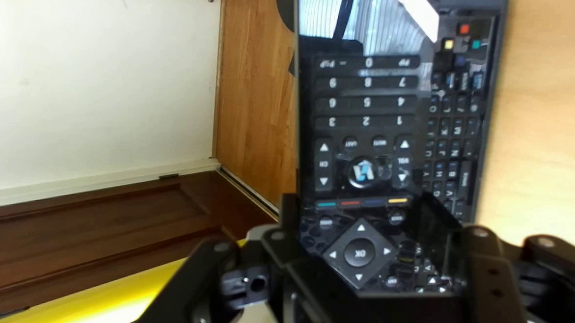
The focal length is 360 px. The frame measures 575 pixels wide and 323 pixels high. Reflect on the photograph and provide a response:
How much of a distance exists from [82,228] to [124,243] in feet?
0.711

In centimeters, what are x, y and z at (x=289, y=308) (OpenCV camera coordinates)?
(0.1, 4.2, 10.3)

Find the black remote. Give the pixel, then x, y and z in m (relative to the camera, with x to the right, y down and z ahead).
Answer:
(391, 137), at (0.043, -0.010, 0.147)

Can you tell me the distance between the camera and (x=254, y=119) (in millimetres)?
1777

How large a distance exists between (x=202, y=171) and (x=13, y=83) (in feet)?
3.123

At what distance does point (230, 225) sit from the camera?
1.630 metres

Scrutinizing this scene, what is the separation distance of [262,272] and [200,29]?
6.611ft

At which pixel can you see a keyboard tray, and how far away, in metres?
(460, 113), 0.150 metres

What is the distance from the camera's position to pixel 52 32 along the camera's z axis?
5.041 ft

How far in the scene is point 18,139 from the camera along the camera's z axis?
1.595 meters

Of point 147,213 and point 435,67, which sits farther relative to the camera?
point 147,213

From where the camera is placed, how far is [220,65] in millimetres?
2000

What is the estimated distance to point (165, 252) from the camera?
143.8 cm

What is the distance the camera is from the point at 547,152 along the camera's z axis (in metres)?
0.148

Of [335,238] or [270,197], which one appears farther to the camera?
[270,197]

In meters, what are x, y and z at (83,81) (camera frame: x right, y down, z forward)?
(-0.931, -0.367, 1.672)

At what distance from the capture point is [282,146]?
63.42 inches

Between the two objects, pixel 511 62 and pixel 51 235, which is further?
pixel 51 235

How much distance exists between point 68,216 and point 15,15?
828 millimetres
